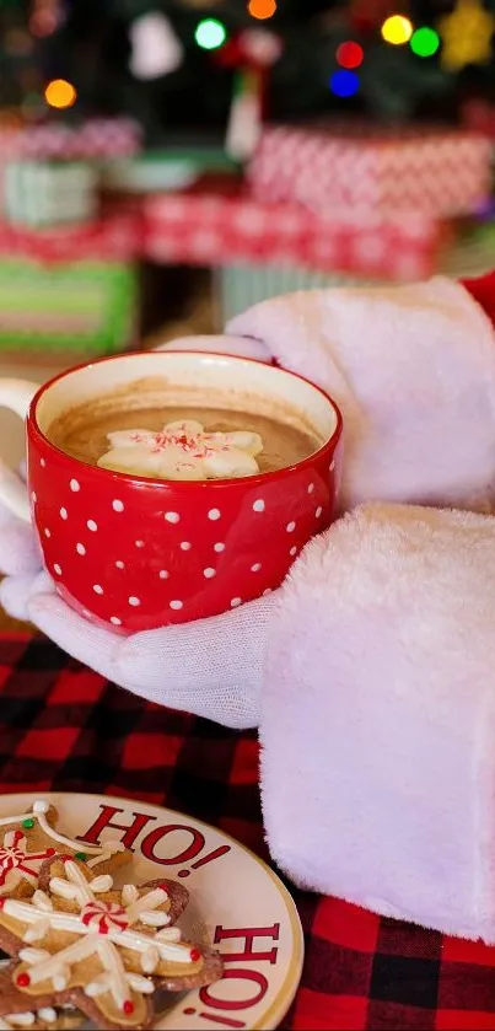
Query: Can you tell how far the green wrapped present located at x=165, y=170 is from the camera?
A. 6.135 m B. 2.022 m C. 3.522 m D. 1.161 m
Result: B. 2.022 m
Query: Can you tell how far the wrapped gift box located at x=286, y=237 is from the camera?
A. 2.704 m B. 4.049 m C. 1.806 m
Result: C. 1.806 m
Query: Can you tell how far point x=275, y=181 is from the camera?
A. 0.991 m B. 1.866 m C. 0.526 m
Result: B. 1.866 m
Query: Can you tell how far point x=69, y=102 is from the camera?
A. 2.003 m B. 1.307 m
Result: A. 2.003 m
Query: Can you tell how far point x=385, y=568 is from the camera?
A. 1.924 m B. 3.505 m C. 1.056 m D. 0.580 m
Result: D. 0.580 m
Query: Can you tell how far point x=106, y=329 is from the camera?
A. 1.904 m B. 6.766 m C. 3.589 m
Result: A. 1.904 m
